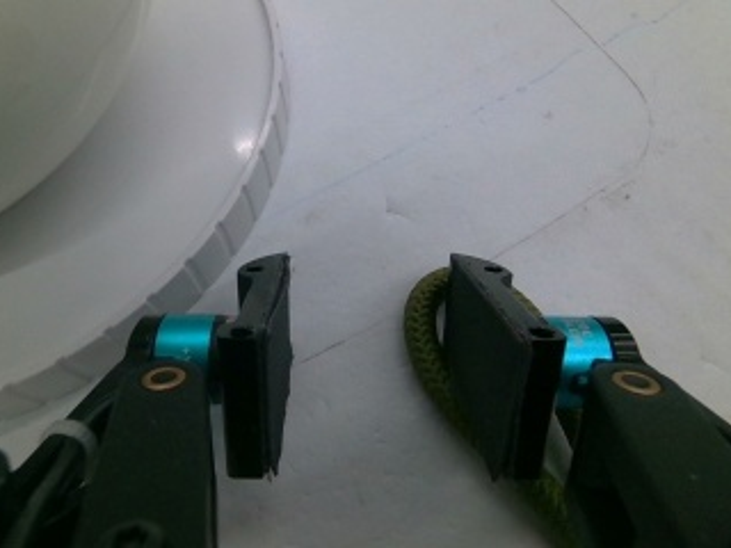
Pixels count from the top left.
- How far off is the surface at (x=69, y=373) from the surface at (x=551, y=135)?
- About 13 cm.
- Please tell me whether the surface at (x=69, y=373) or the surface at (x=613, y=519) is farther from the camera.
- The surface at (x=69, y=373).
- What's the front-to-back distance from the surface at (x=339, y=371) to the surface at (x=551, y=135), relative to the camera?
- About 3 cm.
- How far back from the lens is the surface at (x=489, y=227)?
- About 12 cm.
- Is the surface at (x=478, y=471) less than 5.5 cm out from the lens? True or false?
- False.
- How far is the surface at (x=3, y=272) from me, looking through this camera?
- About 9 cm.
